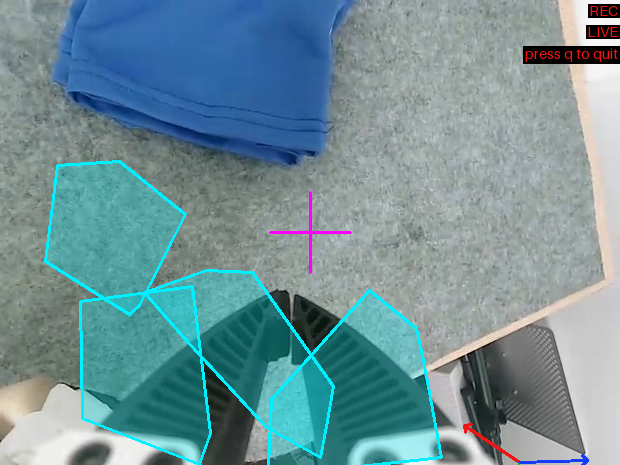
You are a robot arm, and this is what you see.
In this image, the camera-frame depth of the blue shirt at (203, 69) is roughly twenty-four centimetres.
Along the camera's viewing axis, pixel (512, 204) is thirty-six centimetres out.
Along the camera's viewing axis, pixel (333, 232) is thirty centimetres out.
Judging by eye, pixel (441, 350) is thirty-four centimetres from the camera.
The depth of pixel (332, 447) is eight centimetres.
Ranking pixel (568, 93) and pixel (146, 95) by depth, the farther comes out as pixel (568, 93).
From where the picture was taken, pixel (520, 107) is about thirty-six centimetres away.
